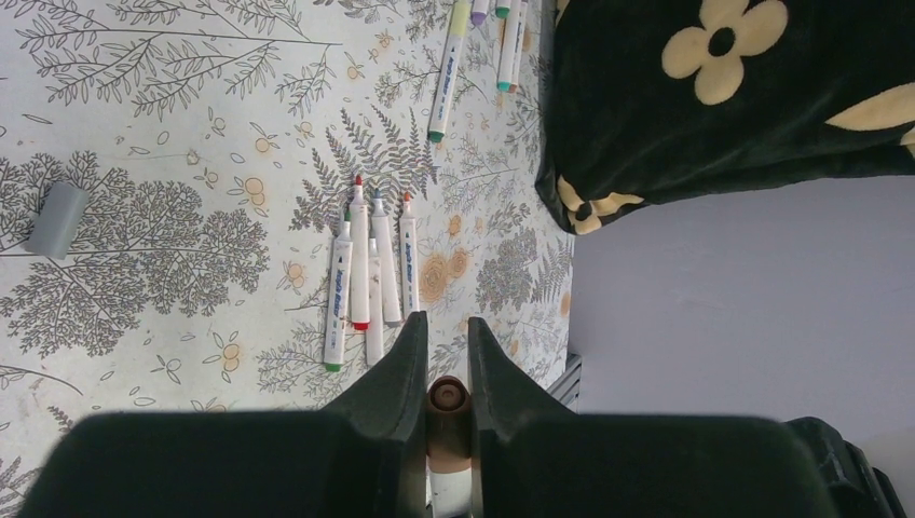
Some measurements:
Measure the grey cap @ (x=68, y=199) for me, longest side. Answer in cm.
About 3.0 centimetres
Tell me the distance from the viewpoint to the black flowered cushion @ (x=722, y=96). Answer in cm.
About 45.7 centimetres
